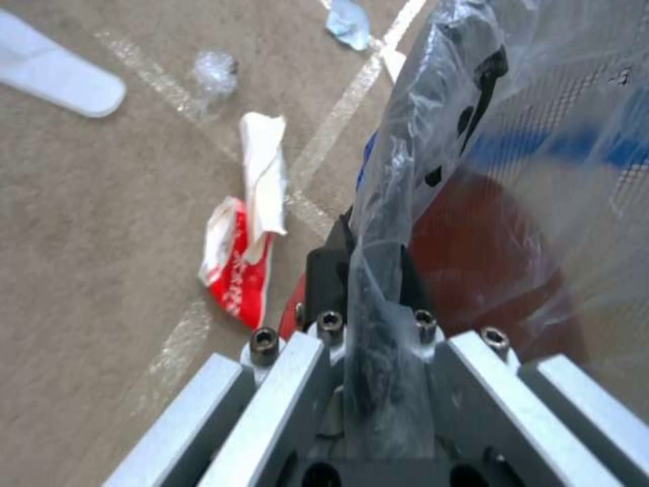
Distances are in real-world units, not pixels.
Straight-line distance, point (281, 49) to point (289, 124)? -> Approximately 19 centimeters.
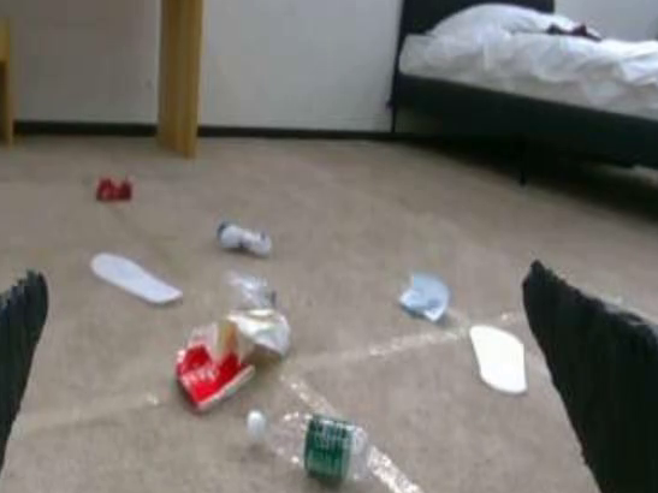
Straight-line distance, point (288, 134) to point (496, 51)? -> Approximately 115 centimeters.
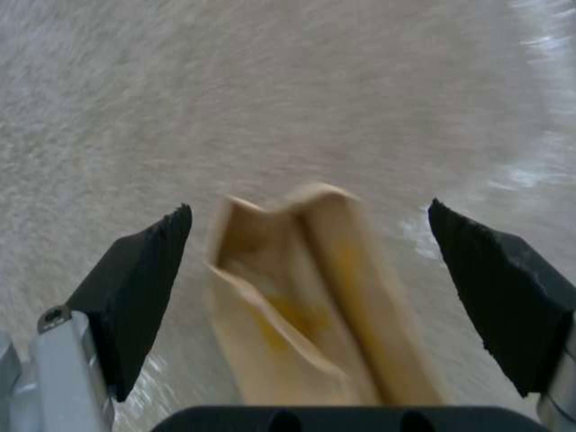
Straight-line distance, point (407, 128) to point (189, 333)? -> Approximately 22 centimeters.
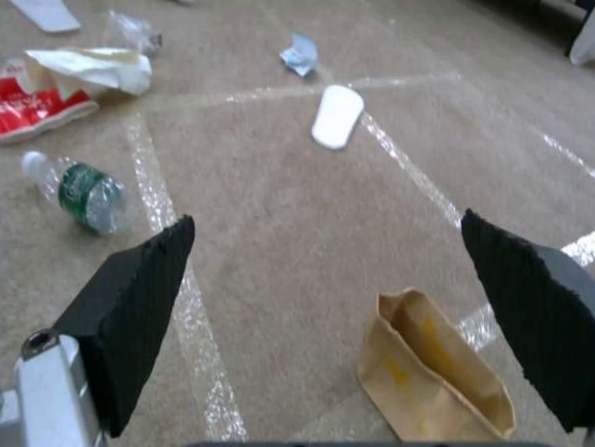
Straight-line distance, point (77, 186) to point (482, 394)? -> Approximately 55 centimeters.
